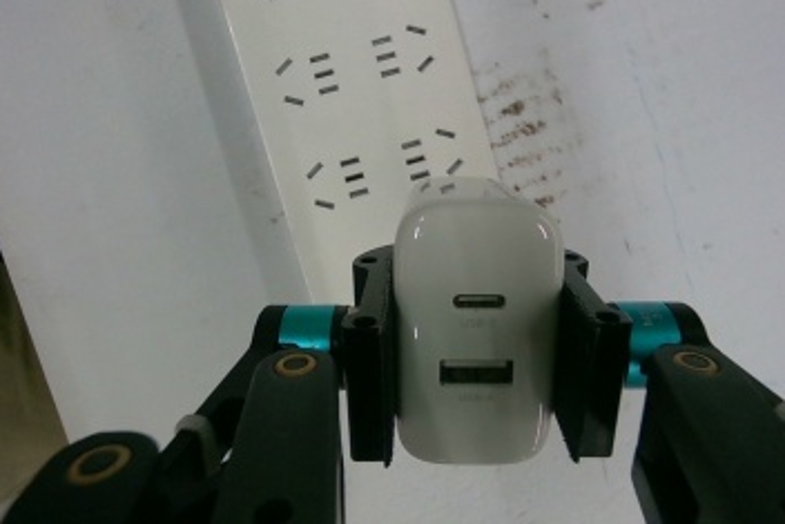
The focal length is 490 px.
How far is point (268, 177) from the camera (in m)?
0.218
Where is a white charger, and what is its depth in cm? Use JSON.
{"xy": [478, 239], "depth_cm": 8.5}
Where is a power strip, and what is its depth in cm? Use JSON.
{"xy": [360, 85], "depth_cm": 19.0}
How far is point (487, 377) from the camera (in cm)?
9.0
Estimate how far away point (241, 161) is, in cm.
21.7
